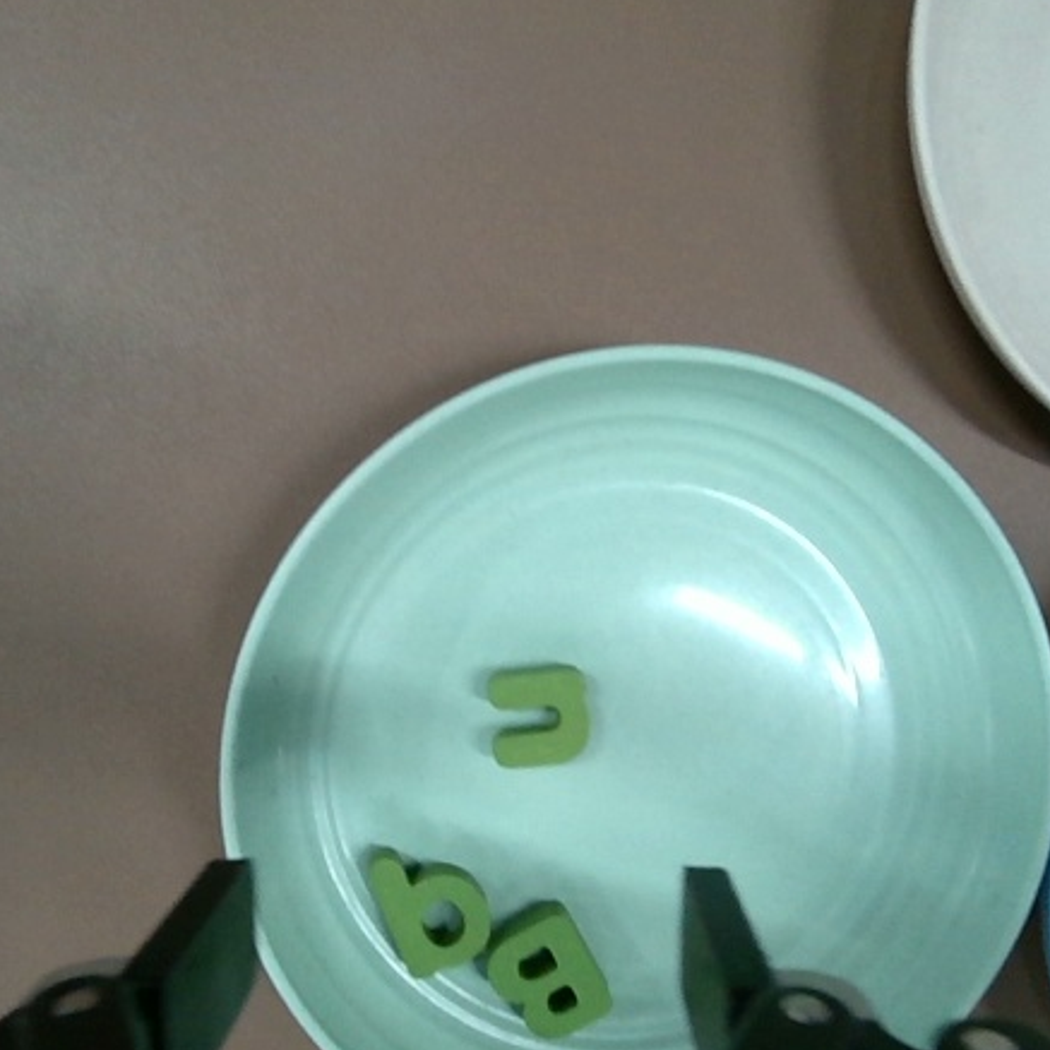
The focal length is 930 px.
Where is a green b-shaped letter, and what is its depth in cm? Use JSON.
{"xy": [544, 971], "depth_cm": 23.3}
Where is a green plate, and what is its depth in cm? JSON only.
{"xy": [794, 613], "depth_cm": 23.7}
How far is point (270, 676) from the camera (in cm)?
21.0
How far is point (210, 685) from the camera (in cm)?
22.9
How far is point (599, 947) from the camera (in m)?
0.240
